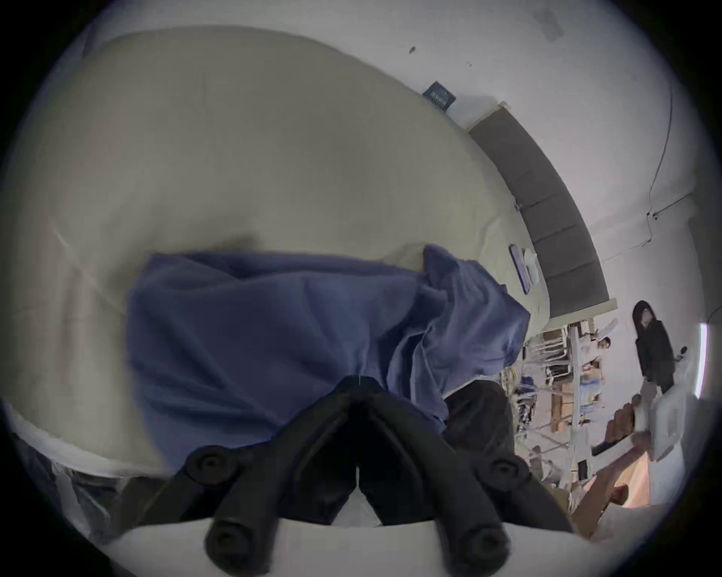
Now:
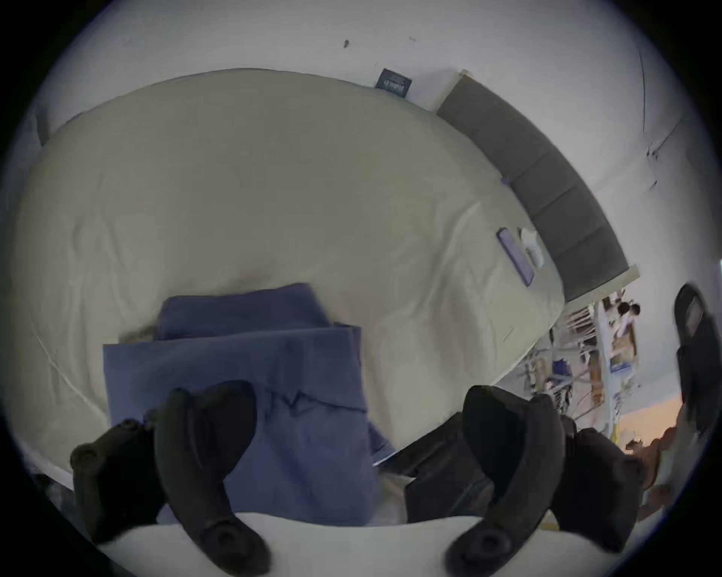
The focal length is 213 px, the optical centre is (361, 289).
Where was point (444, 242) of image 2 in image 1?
[481, 242]
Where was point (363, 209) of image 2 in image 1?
[438, 200]
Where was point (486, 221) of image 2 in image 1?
[503, 234]
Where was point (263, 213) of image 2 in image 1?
[382, 177]
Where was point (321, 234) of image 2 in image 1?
[419, 209]
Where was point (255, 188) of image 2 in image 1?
[371, 154]
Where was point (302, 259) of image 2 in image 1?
[411, 223]
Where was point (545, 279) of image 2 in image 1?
[538, 293]
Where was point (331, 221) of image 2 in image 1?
[423, 201]
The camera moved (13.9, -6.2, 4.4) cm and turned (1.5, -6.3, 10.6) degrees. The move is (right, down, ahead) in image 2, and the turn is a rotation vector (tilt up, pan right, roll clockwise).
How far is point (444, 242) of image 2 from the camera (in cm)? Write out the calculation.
In image 1: (481, 242)
Lens distortion: too large to triangulate
Depth by eye: about 33.6 cm
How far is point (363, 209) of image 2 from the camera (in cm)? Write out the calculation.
In image 1: (438, 200)
Lens distortion: too large to triangulate
Depth by eye: about 28.3 cm
